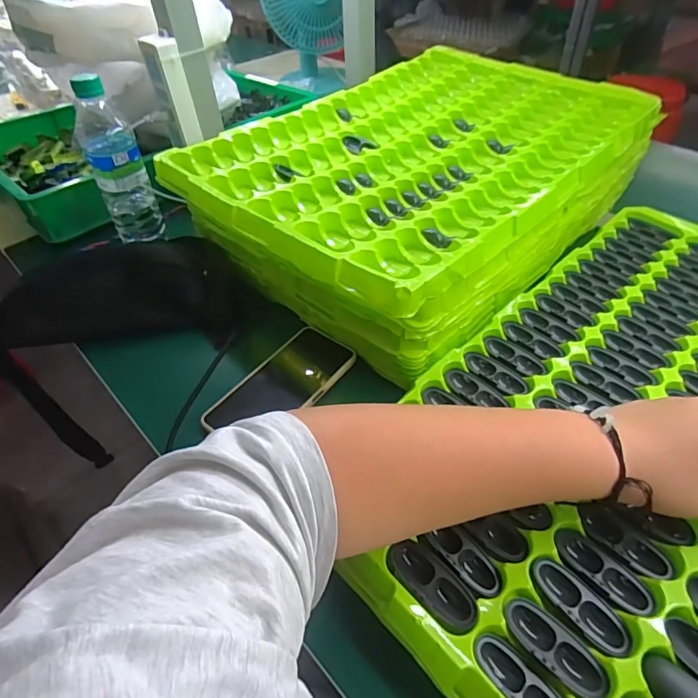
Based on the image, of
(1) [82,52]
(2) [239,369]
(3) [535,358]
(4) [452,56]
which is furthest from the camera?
(4) [452,56]

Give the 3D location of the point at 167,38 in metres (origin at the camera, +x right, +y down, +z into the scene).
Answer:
(-0.233, -0.398, 0.583)

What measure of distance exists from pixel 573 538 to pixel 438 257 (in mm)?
245

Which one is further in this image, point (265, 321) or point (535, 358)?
point (265, 321)

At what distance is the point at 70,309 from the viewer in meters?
0.552

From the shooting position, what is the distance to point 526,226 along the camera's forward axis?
18.27 inches

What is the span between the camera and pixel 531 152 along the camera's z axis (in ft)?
1.866

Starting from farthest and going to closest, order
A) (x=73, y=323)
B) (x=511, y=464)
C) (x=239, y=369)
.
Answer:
(x=73, y=323), (x=239, y=369), (x=511, y=464)

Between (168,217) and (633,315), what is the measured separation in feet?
2.178

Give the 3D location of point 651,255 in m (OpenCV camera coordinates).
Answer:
(0.363, -0.113, 0.545)

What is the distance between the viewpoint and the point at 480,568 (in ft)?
1.056

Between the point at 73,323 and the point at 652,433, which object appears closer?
the point at 652,433

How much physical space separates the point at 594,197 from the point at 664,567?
0.457 m

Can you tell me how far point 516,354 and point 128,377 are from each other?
42.4cm

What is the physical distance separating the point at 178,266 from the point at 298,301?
0.488 feet

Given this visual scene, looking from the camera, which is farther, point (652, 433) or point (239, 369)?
point (239, 369)

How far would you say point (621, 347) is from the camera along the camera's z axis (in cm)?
45.1

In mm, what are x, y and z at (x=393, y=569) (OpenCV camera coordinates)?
(32, 156, 322)

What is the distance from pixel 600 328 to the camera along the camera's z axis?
46.4 cm

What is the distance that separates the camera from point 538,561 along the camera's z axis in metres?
0.318

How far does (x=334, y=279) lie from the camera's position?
1.325ft

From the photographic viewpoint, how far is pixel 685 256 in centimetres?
54.9

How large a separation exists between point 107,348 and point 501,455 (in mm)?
482
